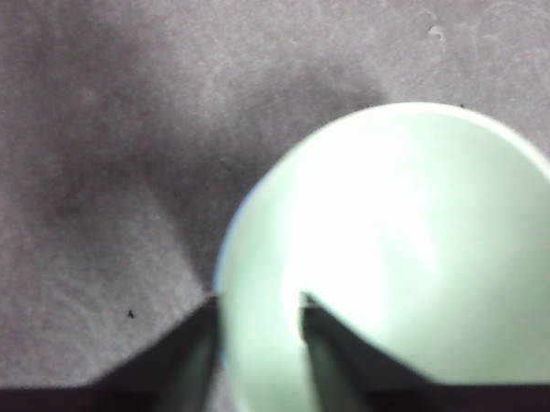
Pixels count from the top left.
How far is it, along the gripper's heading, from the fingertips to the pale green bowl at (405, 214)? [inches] About 3.0 inches
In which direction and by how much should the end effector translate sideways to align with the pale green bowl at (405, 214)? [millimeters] Right: 70 millimeters
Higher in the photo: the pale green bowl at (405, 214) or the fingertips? The pale green bowl at (405, 214)
